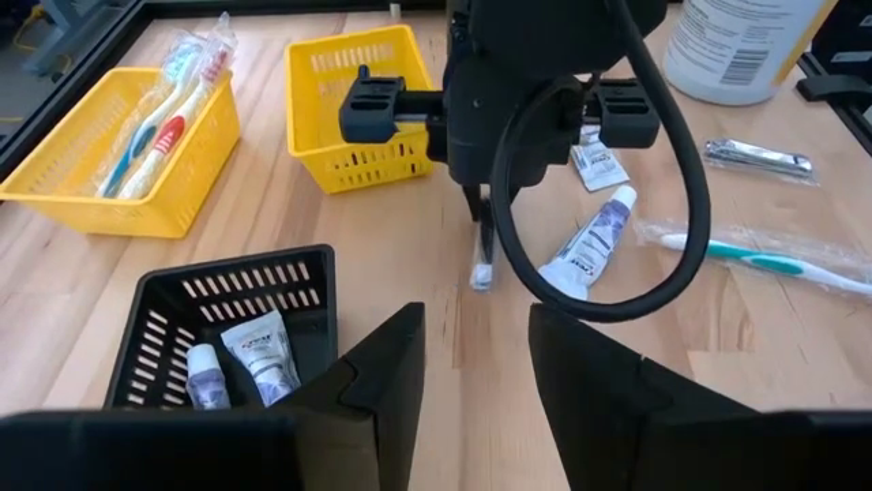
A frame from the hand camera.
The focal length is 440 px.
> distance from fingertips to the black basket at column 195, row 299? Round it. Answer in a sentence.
Distance from the claw tips to the black basket at column 195, row 299 is estimated at 22cm.
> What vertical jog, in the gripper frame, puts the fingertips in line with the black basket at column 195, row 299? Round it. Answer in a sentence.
In the gripper frame, the vertical correction needed to align with the black basket at column 195, row 299 is 6cm down.
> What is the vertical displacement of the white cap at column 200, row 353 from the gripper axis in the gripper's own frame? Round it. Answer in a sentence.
To line the gripper up with the white cap at column 200, row 353 in its own frame, it must move 9cm down.
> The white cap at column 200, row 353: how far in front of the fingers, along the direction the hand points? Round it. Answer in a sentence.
The fingertips would draw level with the white cap at column 200, row 353 after a forward move of 12cm.
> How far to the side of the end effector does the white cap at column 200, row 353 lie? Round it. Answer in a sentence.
Measured left/right from the fingertips, the white cap at column 200, row 353 sits 15cm left.
